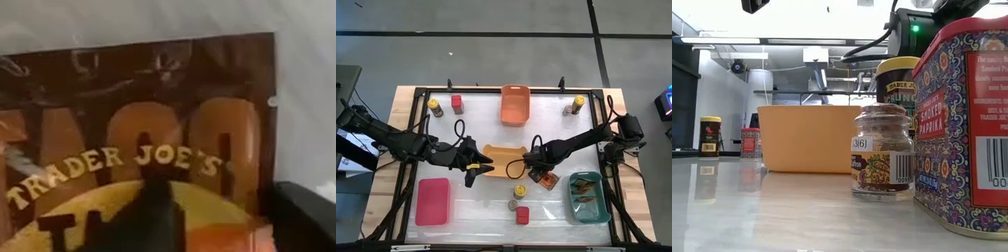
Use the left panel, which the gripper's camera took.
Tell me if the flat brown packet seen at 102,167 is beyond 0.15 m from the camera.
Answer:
No.
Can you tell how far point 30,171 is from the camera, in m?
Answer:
It's 0.096 m away.
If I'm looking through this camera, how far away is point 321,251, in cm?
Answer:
It's roughly 7.6 cm from the lens.
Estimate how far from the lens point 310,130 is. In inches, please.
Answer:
The camera is 3.7 in from point 310,130.
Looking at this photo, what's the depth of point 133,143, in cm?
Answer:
9.3 cm from the camera.
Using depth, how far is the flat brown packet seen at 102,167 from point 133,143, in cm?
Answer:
Best guess: 0.8 cm.
